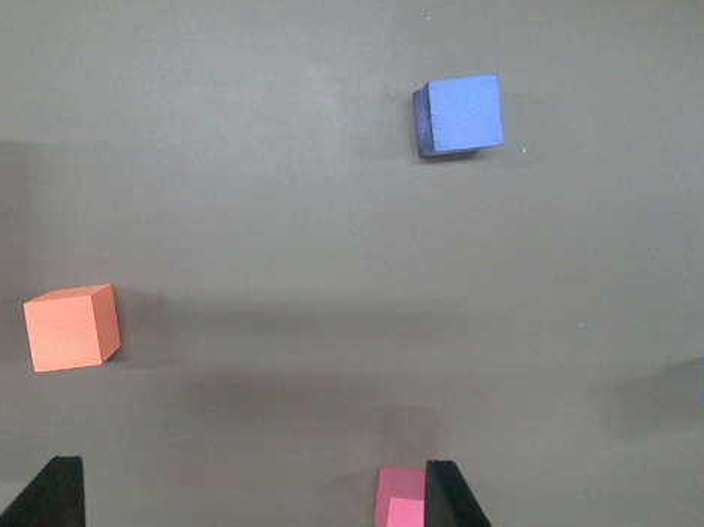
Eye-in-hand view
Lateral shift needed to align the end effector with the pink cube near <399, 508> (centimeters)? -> Right by 10.5 centimeters.
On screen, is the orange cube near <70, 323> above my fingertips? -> Yes.
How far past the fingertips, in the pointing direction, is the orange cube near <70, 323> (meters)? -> 0.328 meters.
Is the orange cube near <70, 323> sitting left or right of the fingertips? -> Left.
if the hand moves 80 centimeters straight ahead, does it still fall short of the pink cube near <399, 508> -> No.
